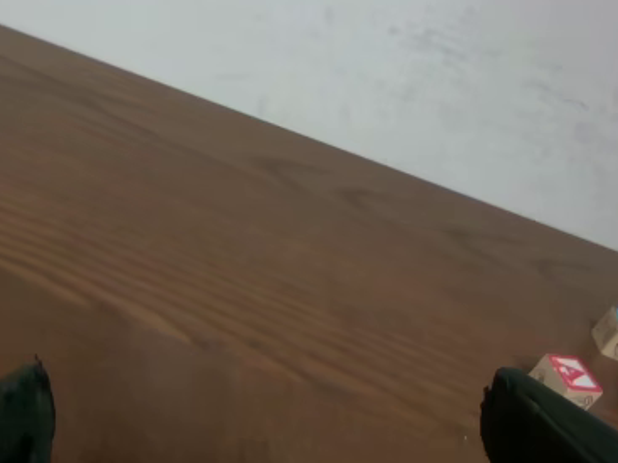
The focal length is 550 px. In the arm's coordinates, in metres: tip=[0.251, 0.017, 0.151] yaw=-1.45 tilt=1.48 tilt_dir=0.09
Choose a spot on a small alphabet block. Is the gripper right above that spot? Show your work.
Small alphabet block: pixel (563, 374)
Where the gripper would land: below the picture
Error right in the picture ≈ 0.245 m
Error up in the picture ≈ 0.181 m
Picture right, in the arm's axes = (cos(yaw), sin(yaw)) = (cos(-1.45), sin(-1.45)) = (0.121, -0.993)
Picture up, in the arm's axes = (-sin(yaw), cos(yaw)) = (0.993, 0.121)
Move = error right * picture right + error up * picture up = 0.245 * (0.121, -0.993) + 0.181 * (0.993, 0.121) = (0.209, -0.221) m
Goal = tip + move = (0.251, 0.017) + (0.209, -0.221) = (0.460, -0.204) m
Length of the move = sqrt(0.209^2 + (-0.221)^2) = 0.304 m
Lined up (within 0.02 m)? 0.304 >= 0.02, so no
